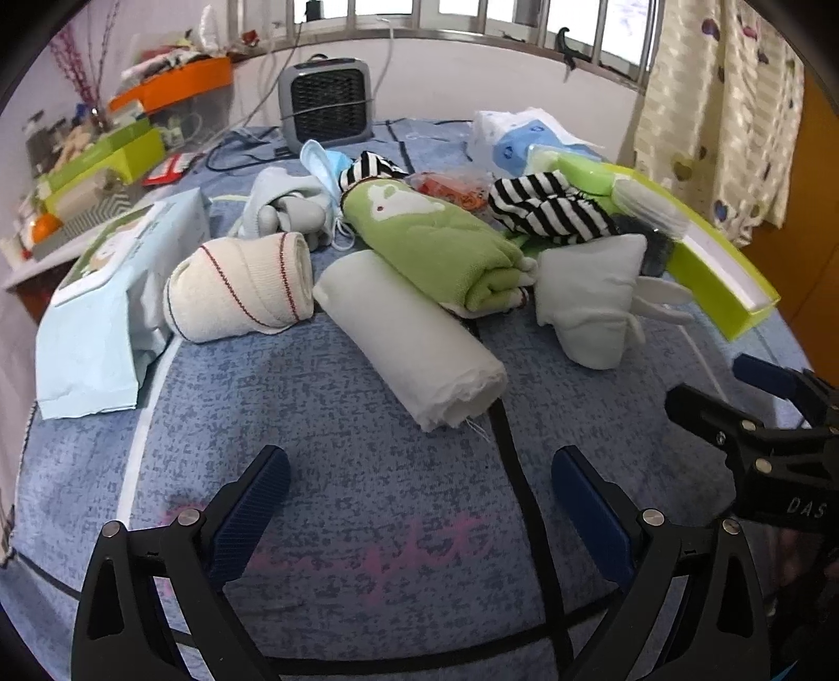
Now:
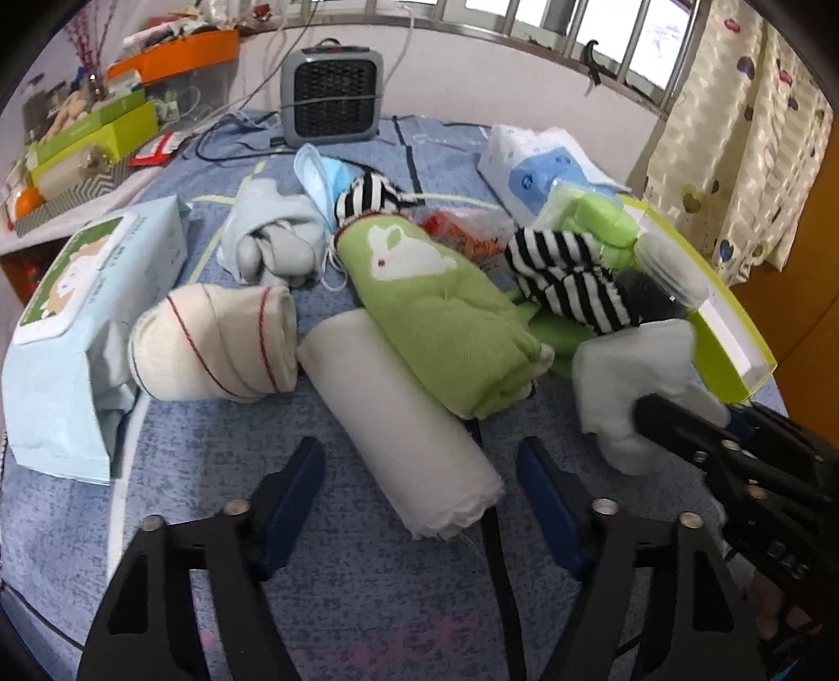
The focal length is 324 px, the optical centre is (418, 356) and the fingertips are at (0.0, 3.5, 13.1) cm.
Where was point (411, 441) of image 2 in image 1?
[413, 332]
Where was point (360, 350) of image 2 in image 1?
[366, 277]
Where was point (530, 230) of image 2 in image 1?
[507, 179]
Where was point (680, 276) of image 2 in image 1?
[659, 208]
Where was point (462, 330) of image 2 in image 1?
[449, 239]
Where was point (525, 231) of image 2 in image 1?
[502, 180]
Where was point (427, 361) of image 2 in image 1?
[420, 264]
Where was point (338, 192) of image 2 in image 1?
[340, 171]
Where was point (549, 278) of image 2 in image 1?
[528, 207]
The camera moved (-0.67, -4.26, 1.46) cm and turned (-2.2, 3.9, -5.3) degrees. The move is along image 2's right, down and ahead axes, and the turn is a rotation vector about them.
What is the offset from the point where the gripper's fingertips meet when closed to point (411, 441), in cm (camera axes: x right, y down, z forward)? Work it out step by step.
Match in image 1: (413, 332)
Lens distortion: small
Corrected for the turn = (413, 332) rotated by (2.2, -3.9, 5.3) degrees = (394, 318)
Disparity in y = 318 - 441 = -123 px
Pixels from centre = 318 - 356 = -38 px
Depth = (focal length * move down - pixels from centre * move ahead) / disparity = (324 * (-4.26) - (-38) * 1.46) / (-123) = (-1380.24 - (-55.48)) / (-123) = -1324.76 / (-123) = 10.8 cm
Right of the camera = (x - centre x) * depth / focal length = (411 - 418) * 10.8 / 324 = -0.2 cm
Down from the camera = (y - centre y) * depth / focal length = (441 - 356) * 10.8 / 324 = 2.8 cm
From the fingertips = (right, down, depth) - fingertips = (-0.2, 2.8, 10.8) - (0.0, 3.5, 13.1) = (-0.2, -0.7, -2.3) cm
Would closing now pinch that exact spot? maybe
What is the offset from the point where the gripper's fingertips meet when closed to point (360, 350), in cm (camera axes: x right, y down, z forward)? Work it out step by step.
Match in image 1: (366, 277)
Lens distortion: small
Corrected for the turn = (366, 277) rotated by (2.2, -3.9, 5.3) degrees = (351, 257)
Disparity in y = 257 - 350 = -93 px
Pixels from centre = 257 - 356 = -99 px
Depth = (focal length * move down - pixels from centre * move ahead) / disparity = (324 * (-4.26) - (-99) * 1.46) / (-93) = (-1380.24 - (-144.54)) / (-93) = -1235.7 / (-93) = 13.3 cm
Right of the camera = (x - centre x) * depth / focal length = (360 - 418) * 13.3 / 324 = -2.4 cm
Down from the camera = (y - centre y) * depth / focal length = (350 - 356) * 13.3 / 324 = -0.2 cm
From the fingertips = (right, down, depth) - fingertips = (-2.4, -0.2, 13.3) - (0.0, 3.5, 13.1) = (-2.4, -3.7, 0.2) cm
Would closing now pinch that exact spot? no
